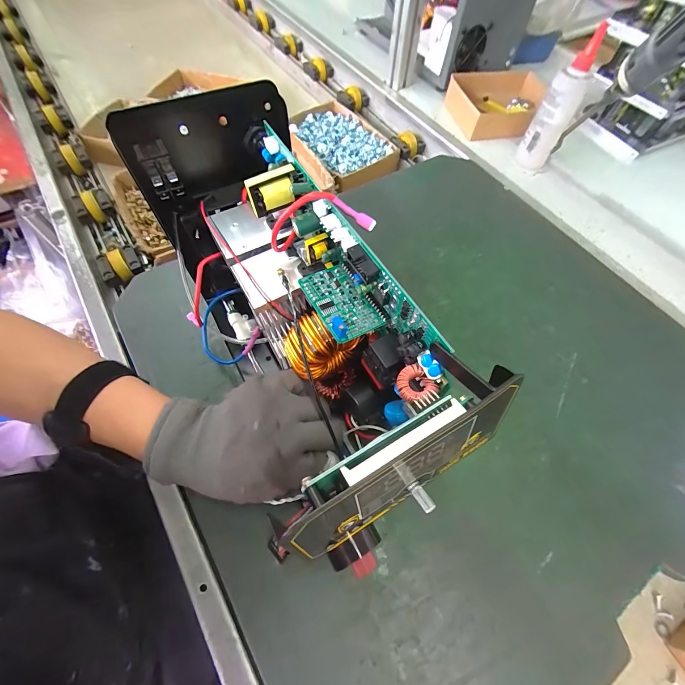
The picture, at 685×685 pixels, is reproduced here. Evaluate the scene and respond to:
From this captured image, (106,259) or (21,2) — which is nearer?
(106,259)

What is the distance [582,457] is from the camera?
0.32m

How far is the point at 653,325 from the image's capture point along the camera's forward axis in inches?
15.93

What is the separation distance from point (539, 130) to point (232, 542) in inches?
27.24

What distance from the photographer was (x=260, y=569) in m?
0.28

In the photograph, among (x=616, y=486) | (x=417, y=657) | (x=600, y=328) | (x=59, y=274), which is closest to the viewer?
(x=417, y=657)

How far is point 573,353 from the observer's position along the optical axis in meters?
0.38

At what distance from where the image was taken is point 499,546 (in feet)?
0.93

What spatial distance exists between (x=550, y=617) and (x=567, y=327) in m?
0.31

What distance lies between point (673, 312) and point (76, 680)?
670 millimetres

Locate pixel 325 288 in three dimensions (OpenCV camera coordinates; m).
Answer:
(-0.011, -0.035, 0.211)

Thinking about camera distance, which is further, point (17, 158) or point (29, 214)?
point (17, 158)

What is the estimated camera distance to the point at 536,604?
0.26 meters

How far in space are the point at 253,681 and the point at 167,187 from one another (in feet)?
1.25

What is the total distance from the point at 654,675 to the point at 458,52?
35.93 inches

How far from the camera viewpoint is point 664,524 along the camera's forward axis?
28.9 cm

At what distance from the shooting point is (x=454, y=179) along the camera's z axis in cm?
52.4

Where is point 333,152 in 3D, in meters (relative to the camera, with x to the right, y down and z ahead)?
(-0.016, -0.362, 0.633)

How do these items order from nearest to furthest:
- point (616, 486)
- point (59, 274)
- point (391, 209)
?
point (616, 486), point (391, 209), point (59, 274)

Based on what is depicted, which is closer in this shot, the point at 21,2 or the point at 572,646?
the point at 572,646

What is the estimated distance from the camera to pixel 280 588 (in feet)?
0.88

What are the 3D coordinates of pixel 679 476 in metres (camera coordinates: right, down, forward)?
(0.344, 0.138, 0.313)

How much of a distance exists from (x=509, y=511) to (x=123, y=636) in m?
0.32
